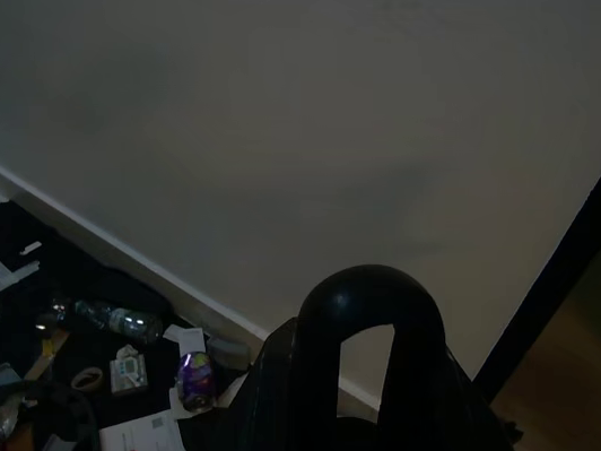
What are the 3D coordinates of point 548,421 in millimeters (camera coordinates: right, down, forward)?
(494, 390, 892)

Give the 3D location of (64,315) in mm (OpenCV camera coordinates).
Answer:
(-490, 188, 950)

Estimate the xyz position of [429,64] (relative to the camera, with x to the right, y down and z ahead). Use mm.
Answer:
(129, -160, 461)

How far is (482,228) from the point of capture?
20.33 inches

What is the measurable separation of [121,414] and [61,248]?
1.624 feet

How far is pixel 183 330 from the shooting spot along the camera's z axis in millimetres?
965

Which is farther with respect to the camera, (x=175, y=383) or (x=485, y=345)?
(x=175, y=383)

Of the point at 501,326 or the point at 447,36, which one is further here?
the point at 501,326

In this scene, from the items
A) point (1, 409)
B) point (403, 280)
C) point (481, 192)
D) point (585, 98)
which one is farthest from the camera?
point (1, 409)

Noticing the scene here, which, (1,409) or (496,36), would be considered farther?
(1,409)

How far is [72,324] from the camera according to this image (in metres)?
0.941

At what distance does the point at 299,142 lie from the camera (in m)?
0.598

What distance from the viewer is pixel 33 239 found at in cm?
113.5

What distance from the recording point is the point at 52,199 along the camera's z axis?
1.120 metres

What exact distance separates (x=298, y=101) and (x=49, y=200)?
2.730ft

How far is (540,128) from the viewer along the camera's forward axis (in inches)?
17.02

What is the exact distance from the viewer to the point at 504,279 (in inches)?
20.97

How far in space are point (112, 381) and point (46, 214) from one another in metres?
0.531

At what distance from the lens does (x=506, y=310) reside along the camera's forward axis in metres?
0.551

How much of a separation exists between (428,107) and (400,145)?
55 mm

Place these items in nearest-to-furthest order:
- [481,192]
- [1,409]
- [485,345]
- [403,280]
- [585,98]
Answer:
[403,280] → [585,98] → [481,192] → [485,345] → [1,409]

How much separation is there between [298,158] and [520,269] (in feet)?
0.991

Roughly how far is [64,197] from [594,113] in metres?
1.055
